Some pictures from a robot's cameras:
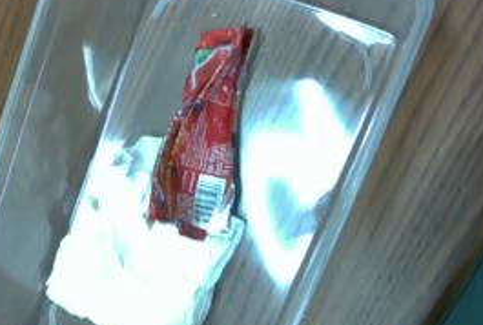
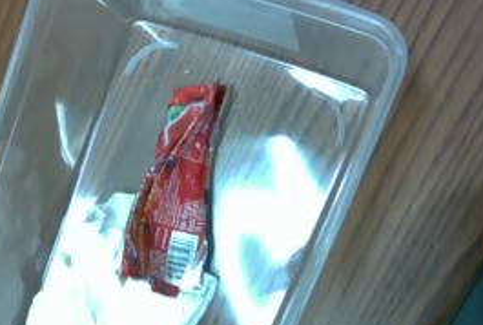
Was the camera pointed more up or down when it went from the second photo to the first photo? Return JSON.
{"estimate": "down"}

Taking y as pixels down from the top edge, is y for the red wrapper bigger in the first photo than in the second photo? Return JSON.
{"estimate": "no"}

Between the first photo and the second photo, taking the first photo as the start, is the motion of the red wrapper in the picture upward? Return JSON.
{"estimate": "no"}

